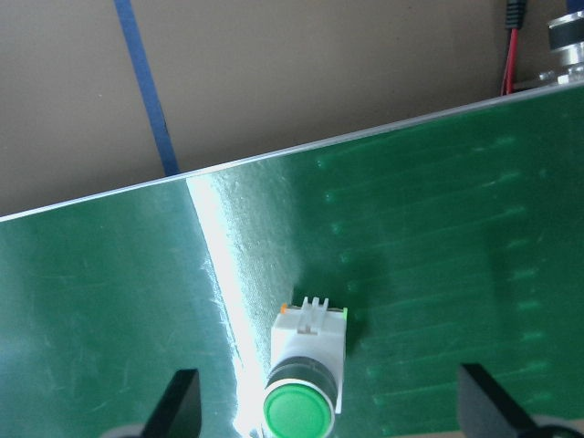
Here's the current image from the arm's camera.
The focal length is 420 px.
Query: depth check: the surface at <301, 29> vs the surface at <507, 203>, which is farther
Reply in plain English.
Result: The surface at <301, 29> is more distant.
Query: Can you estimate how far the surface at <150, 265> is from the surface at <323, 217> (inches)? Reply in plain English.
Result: About 3.5 in.
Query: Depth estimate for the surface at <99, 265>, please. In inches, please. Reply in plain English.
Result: About 8.3 in.
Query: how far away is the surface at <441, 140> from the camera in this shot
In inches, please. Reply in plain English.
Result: Roughly 6.8 in from the viewpoint.
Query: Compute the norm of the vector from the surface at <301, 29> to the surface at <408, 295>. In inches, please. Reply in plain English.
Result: Roughly 6.1 in in a straight line.
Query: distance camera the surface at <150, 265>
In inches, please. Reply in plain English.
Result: 8.2 in or so.
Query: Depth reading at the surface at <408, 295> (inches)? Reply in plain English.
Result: Its depth is about 7.5 in.
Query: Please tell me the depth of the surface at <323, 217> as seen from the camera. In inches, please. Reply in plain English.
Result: Approximately 7.4 in.
